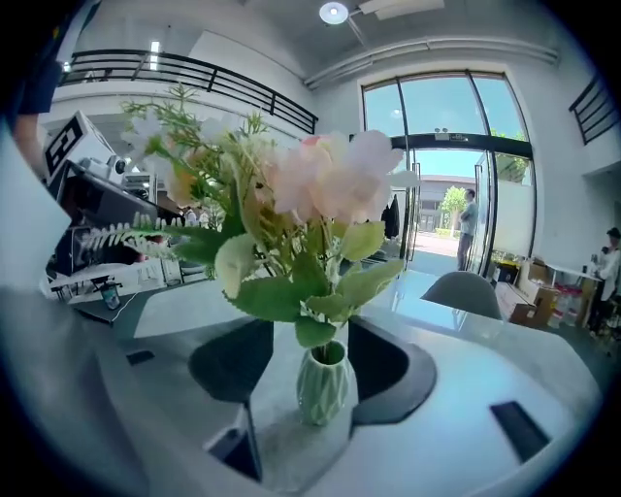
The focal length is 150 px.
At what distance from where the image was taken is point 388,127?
98.30 inches

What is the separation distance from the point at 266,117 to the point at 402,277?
392.4 cm

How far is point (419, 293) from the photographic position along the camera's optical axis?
1824 mm

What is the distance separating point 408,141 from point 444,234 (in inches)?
79.77

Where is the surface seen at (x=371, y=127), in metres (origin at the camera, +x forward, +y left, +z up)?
(2.743, -1.409, 2.738)

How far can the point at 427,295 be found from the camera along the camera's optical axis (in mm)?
513

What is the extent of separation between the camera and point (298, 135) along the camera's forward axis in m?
2.763

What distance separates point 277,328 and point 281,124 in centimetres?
341.6

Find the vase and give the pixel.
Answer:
(321, 383)

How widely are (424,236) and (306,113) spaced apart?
406.8 cm

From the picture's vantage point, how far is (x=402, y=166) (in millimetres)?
2510

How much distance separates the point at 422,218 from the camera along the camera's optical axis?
2.565m

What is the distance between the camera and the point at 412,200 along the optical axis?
2.540 meters

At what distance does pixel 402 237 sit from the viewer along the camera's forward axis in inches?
108.85

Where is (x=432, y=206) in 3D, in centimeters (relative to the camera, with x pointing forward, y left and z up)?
(240.5, -244.5, 77.4)
